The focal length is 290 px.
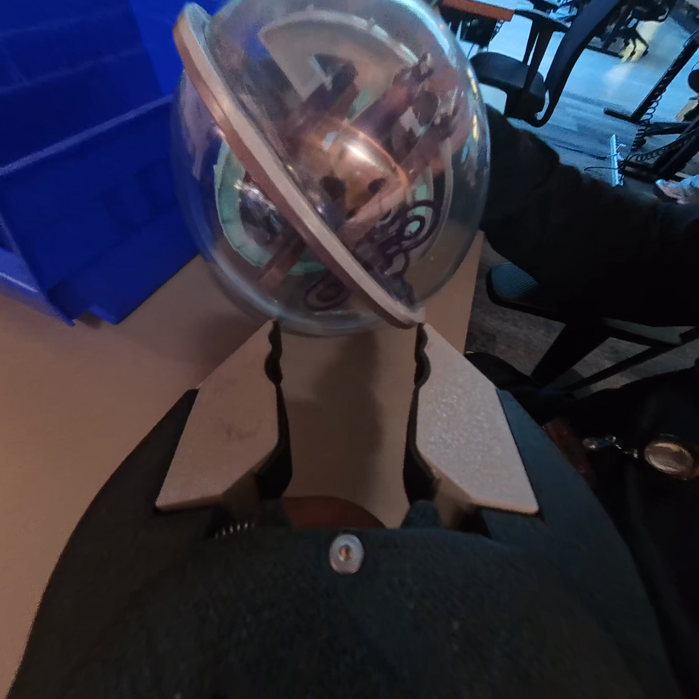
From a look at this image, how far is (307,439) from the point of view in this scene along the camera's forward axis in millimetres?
172

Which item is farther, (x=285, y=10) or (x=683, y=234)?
(x=683, y=234)

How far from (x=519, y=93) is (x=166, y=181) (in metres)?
1.992

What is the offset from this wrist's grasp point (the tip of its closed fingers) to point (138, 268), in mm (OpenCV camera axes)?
(-134, -37, 34)

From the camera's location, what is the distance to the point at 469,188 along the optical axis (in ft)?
0.368

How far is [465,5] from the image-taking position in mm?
1111

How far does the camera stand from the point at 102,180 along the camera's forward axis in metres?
0.141

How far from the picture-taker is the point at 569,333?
0.424 metres

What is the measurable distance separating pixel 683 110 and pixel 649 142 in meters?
0.528

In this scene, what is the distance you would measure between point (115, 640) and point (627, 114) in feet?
14.902

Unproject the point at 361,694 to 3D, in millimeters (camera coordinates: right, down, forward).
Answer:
(1, 43, 37)

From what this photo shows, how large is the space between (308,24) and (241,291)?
8.9 cm

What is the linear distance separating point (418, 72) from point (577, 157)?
310.2 cm

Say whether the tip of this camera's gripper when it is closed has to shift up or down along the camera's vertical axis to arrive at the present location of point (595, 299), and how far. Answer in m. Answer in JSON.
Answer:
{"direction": "up", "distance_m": 0.040}

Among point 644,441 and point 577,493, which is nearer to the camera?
point 577,493

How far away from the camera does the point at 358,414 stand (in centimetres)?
18.4

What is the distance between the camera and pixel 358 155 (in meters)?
0.094

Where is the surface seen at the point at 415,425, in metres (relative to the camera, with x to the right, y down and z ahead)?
(0.018, 0.020, 0.078)

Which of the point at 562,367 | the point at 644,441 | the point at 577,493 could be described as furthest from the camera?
the point at 562,367

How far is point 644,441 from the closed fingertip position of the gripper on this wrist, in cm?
25.9

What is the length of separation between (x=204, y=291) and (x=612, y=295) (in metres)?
0.397

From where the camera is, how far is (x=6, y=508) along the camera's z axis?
138 mm

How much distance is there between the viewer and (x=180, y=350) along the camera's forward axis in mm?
191

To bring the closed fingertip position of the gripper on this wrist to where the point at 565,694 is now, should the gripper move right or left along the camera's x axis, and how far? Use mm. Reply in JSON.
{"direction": "right", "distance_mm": 27}

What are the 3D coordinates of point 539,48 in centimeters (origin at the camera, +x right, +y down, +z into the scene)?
(86.2, -136.5, 132.9)

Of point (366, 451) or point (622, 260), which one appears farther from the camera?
point (622, 260)

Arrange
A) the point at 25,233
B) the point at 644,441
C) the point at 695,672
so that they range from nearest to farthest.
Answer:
the point at 25,233 < the point at 695,672 < the point at 644,441
